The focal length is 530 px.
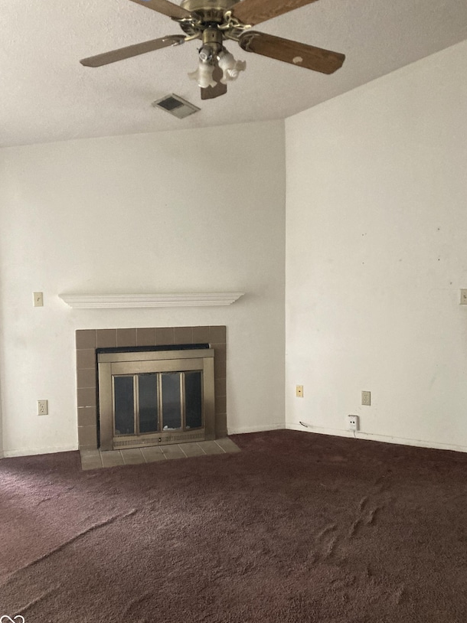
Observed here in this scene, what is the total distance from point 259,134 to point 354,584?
3242mm

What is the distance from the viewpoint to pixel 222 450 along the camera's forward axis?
151 inches

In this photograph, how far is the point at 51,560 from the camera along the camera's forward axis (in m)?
2.34

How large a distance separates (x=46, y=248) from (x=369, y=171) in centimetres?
241

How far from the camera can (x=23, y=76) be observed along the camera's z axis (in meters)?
2.69

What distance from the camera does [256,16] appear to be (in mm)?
1712

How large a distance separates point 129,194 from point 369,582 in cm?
298

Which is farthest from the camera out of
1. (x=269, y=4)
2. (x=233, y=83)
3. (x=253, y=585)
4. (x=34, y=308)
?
(x=34, y=308)

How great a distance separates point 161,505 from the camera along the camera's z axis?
2890 mm

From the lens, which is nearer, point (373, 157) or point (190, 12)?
point (190, 12)

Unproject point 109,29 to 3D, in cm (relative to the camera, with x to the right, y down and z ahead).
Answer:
(-56, -126, 237)

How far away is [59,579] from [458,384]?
275 cm

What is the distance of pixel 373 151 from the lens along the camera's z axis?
3829 millimetres

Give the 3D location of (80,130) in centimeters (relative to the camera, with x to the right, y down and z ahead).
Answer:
(-106, -124, 363)

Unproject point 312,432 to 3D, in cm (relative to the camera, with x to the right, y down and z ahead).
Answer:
(63, 96, 419)

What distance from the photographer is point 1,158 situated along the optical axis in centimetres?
371

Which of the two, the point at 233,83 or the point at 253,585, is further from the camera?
the point at 233,83

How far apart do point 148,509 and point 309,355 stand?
1.88m

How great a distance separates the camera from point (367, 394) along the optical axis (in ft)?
13.0

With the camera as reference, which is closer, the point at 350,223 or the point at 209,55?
the point at 209,55

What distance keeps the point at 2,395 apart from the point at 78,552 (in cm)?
175

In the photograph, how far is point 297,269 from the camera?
14.0 ft

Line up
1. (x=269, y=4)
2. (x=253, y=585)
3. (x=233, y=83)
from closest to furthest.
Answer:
1. (x=269, y=4)
2. (x=253, y=585)
3. (x=233, y=83)
